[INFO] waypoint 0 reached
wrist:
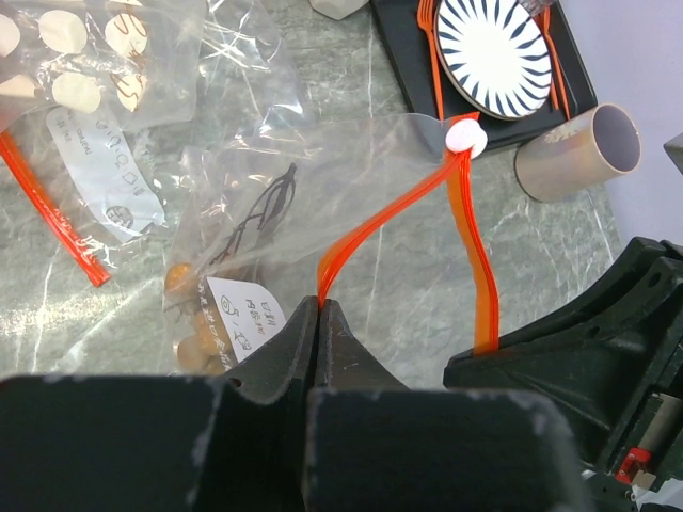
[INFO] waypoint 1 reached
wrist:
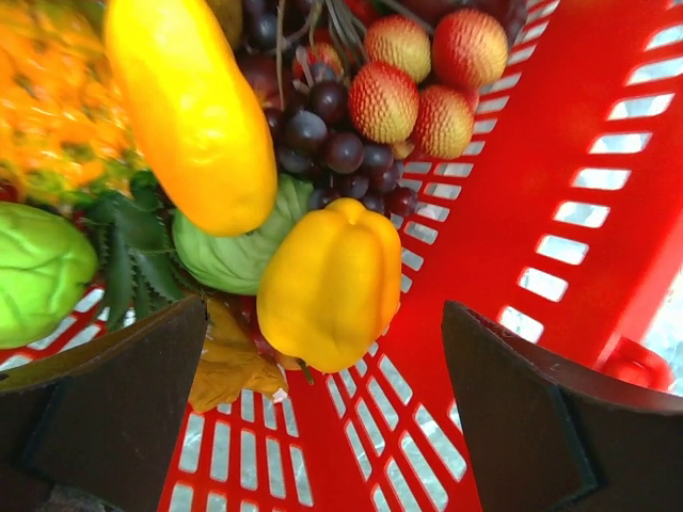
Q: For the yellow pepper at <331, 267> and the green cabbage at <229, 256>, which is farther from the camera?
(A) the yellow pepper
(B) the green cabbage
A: (B) the green cabbage
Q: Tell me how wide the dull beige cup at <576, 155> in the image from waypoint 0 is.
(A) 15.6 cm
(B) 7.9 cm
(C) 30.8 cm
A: (B) 7.9 cm
